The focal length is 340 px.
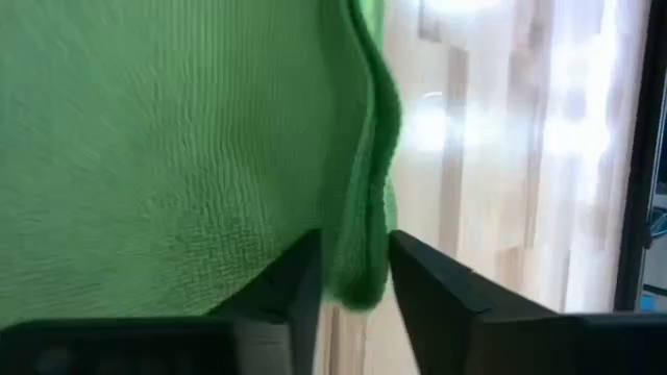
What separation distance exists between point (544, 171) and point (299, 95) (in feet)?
0.739

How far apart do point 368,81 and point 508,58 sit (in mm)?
133

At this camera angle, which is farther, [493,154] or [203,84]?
[493,154]

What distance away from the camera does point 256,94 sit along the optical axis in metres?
0.120

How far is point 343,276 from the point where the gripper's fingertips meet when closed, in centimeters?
3.6

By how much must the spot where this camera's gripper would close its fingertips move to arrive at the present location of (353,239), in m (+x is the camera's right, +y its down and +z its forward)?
(-0.002, 0.002, 0.030)

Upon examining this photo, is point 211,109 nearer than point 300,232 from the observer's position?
Yes

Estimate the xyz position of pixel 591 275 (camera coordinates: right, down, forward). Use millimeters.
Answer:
(267, 90, 346)

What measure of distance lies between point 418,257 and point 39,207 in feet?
0.332

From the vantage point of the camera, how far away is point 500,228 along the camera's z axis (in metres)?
0.234

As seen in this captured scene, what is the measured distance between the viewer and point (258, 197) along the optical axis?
125 millimetres

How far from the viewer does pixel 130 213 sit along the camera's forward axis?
0.103m

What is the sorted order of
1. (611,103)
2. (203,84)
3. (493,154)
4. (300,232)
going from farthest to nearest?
1. (611,103)
2. (493,154)
3. (300,232)
4. (203,84)

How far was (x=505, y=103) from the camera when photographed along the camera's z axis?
22.2 centimetres

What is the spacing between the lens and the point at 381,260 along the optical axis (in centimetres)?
13.7

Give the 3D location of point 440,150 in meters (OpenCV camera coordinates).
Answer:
(0.060, -0.021, 0.188)

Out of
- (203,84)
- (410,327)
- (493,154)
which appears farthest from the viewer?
(493,154)

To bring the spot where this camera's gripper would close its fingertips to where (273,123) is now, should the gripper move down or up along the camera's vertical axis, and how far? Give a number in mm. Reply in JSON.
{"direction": "up", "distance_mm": 42}

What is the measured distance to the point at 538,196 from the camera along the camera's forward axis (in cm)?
26.2

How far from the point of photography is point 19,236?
8.8 cm

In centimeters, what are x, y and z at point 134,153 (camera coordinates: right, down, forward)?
(-6.0, -1.1, 10.2)

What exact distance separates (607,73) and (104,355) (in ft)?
1.373

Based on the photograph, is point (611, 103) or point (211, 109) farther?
point (611, 103)

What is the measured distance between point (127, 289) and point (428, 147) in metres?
0.149

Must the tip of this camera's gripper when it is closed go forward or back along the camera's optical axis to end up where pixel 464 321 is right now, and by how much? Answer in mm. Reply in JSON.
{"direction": "back", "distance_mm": 48}

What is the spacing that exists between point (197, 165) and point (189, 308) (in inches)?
1.95

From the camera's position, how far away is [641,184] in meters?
0.385
